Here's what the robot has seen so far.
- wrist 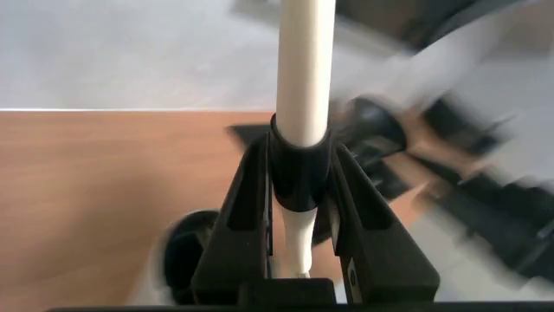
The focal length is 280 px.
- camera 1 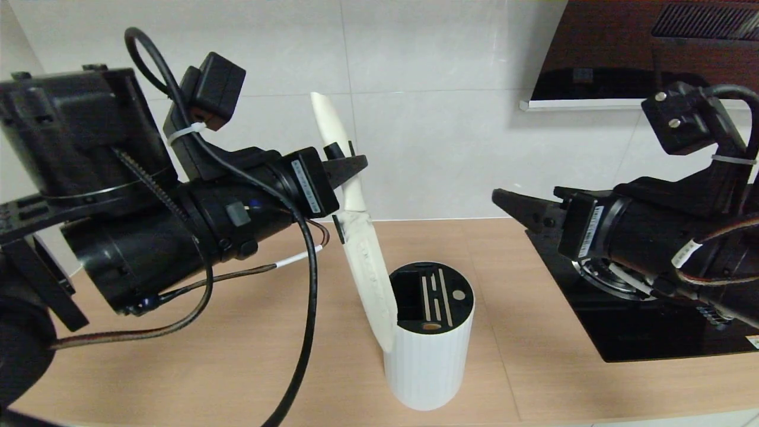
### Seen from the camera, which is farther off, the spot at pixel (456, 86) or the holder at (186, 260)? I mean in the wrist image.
The spot at pixel (456, 86)

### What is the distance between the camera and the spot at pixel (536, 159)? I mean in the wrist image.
1.323 m

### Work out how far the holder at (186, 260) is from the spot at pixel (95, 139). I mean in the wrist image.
0.419 m

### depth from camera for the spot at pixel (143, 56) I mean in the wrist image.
0.618 m

